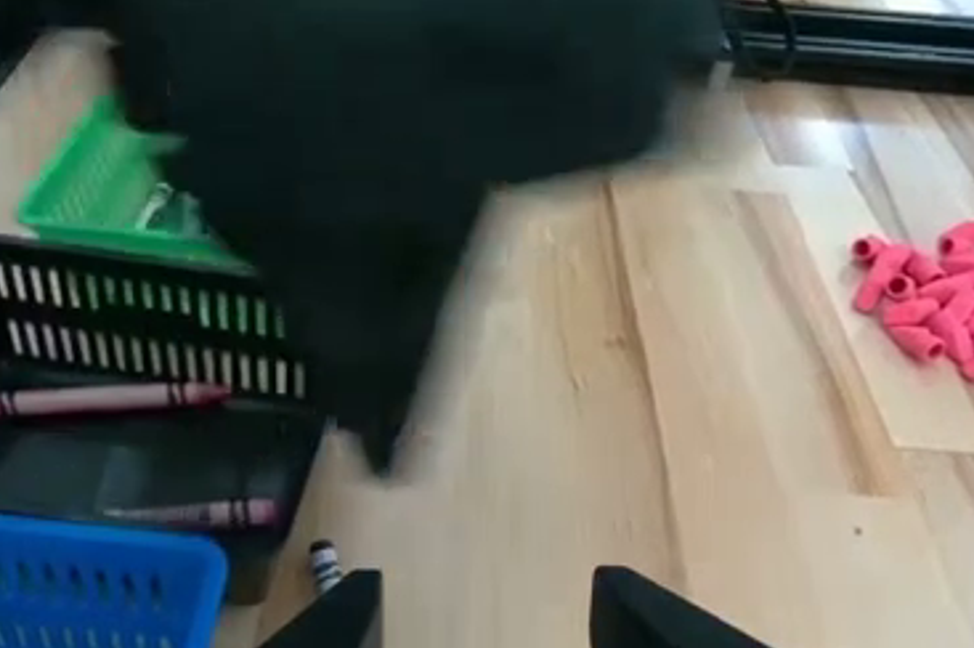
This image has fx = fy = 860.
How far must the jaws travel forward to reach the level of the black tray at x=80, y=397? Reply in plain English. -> The remaining forward travel before the fingers are even with the black tray at x=80, y=397 is 20.3cm.
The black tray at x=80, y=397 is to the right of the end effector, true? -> No
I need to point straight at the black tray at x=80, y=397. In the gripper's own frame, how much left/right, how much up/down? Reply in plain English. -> The in-plane displacement from the gripper axis to the black tray at x=80, y=397 amounts to 13.3cm to the left and 3.6cm down.
